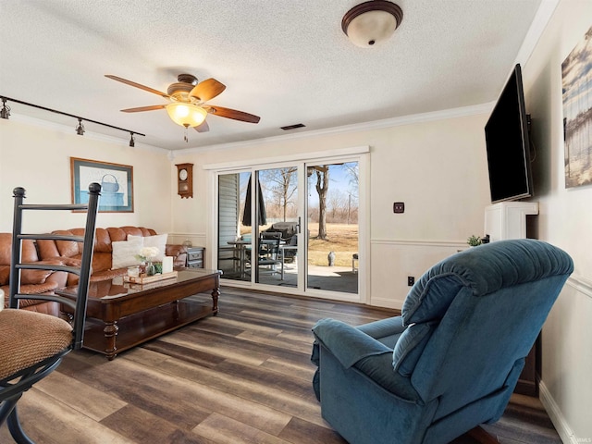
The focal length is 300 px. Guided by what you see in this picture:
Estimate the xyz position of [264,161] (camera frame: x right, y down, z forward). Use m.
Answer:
(-0.51, -0.97, 4.76)

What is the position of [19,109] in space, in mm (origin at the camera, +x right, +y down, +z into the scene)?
(-3288, -1338, 3543)

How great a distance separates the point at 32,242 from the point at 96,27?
2919mm

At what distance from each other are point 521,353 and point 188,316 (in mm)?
2996

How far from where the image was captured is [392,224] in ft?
12.8

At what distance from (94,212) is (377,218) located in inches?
136

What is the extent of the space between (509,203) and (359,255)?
221 cm

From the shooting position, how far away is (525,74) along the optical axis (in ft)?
7.73

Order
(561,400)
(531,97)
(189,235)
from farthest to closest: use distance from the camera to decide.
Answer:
1. (189,235)
2. (531,97)
3. (561,400)

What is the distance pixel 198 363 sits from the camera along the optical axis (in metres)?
2.38

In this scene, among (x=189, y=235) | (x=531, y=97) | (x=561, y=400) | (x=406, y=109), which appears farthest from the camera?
(x=189, y=235)

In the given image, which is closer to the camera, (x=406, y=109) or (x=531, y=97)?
(x=531, y=97)

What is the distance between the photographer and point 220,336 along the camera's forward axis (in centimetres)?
291

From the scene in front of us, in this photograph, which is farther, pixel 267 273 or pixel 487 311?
pixel 267 273

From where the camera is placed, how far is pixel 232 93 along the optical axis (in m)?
3.13

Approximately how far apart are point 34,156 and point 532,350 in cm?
557

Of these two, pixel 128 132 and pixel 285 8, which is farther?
pixel 128 132

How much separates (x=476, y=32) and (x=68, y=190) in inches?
199

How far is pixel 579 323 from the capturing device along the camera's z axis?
4.73ft

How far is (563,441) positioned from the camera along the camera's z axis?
151 cm

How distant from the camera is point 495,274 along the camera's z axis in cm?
94

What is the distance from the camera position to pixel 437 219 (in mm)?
3668

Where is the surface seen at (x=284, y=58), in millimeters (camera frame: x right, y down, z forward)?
(-95, -1342, 2445)
